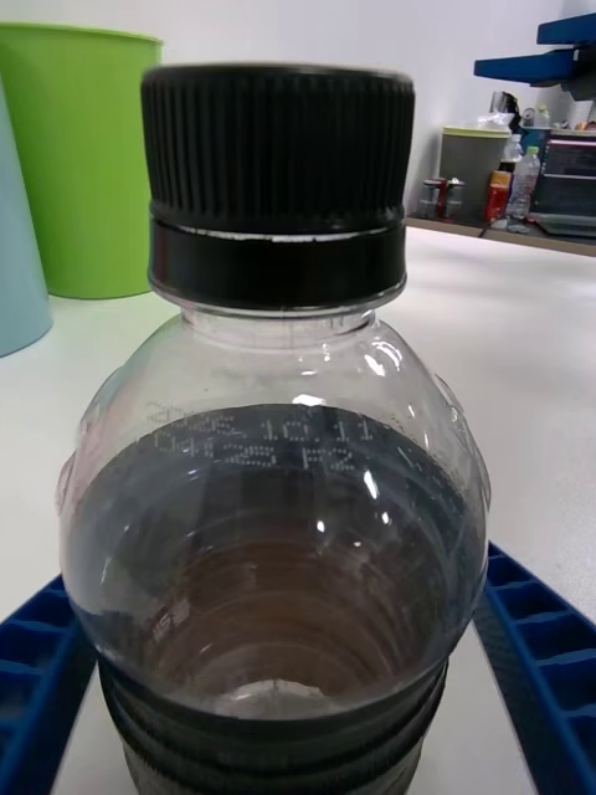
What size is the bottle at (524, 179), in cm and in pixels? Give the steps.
Real size ≈ 22.2 cm
Edge pixels: (515, 218), (533, 147)
Size in the image = √((533 − 515)² + (218 − 147)²) = 73 px
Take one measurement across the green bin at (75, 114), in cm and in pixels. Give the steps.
Real size ≈ 22.7 cm
Edge pixels: (66, 296), (81, 28)
Size in the image = √((81 − 66)² + (296 − 28)²) = 268 px
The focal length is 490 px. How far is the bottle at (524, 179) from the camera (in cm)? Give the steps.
Depth = focal length × real size ÷ size in the image = 490 × 22.2 ÷ 73 = 149.0 cm
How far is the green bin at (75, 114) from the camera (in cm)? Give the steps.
Depth = focal length × real size ÷ size in the image = 490 × 22.7 ÷ 268 = 41.5 cm
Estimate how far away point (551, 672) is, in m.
0.10
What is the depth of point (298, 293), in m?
0.09
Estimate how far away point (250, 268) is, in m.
0.08
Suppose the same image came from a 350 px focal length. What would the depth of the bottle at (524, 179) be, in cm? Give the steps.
Depth = focal length × real size ÷ size in the image = 350 × 22.2 ÷ 73 = 106.4 cm
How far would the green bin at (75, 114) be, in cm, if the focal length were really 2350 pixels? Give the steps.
Depth = focal length × real size ÷ size in the image = 2350 × 22.7 ÷ 268 = 199.0 cm
